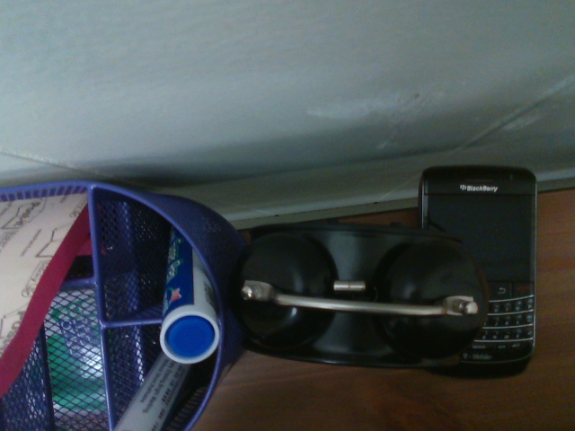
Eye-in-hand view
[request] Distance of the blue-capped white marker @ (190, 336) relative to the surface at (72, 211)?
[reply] As the crow flies, the surface at (72, 211) to the blue-capped white marker @ (190, 336) is 86 mm.
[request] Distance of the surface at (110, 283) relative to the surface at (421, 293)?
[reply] As the crow flies, the surface at (421, 293) to the surface at (110, 283) is 112 mm.
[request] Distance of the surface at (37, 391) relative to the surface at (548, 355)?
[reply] As the crow flies, the surface at (548, 355) to the surface at (37, 391) is 257 mm.
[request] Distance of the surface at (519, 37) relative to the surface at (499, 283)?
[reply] As the crow flies, the surface at (499, 283) to the surface at (519, 37) is 175 mm.
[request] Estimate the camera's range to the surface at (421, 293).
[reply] The surface at (421, 293) appears at a camera distance of 178 mm.
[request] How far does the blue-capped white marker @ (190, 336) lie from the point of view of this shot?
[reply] The blue-capped white marker @ (190, 336) is at a depth of 160 mm.
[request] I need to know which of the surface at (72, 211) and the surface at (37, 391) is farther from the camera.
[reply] Comparing the surface at (37, 391) and the surface at (72, 211), the more distant object is the surface at (37, 391).
